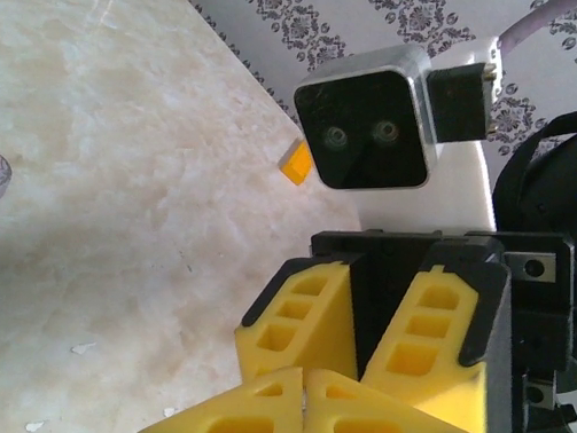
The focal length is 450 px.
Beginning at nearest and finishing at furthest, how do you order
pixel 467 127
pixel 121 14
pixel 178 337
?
1. pixel 467 127
2. pixel 178 337
3. pixel 121 14

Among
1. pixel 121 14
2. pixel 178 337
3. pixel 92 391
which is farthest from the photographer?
pixel 121 14

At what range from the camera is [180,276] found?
14.83 inches

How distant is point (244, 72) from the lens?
64.5cm

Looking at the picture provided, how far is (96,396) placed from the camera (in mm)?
283

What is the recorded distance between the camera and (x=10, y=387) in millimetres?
257

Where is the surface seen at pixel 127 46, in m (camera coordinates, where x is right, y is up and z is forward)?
(-0.178, 0.189, 0.508)

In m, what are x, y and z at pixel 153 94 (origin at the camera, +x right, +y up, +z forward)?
(-0.145, 0.130, 0.489)

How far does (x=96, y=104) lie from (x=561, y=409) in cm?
47.3

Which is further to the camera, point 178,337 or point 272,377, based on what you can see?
point 178,337

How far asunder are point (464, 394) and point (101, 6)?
56.4 cm

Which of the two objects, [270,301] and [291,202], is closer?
[270,301]

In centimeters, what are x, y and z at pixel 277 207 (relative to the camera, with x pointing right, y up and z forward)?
(-1.3, 0.9, 51.3)

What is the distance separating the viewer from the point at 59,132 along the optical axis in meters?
0.382

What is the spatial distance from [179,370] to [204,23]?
1.665 feet

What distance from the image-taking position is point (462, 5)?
571mm

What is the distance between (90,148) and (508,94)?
50.7 centimetres

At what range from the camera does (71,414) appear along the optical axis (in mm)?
269

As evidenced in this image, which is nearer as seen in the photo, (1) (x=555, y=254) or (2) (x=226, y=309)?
(1) (x=555, y=254)

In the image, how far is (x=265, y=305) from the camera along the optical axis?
0.142 m

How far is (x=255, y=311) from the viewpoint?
140mm

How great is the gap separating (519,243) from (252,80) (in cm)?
55.2

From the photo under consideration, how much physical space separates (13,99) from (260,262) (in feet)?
0.830
